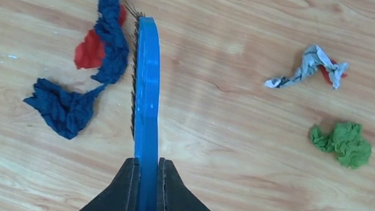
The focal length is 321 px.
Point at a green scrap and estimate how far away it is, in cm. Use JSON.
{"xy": [344, 144], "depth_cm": 33.1}
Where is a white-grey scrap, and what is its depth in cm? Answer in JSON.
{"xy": [308, 65], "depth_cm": 33.0}
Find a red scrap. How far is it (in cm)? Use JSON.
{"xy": [89, 50], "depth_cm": 33.5}
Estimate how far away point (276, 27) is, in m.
0.34
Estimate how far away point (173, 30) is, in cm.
34.3
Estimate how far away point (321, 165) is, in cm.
36.2
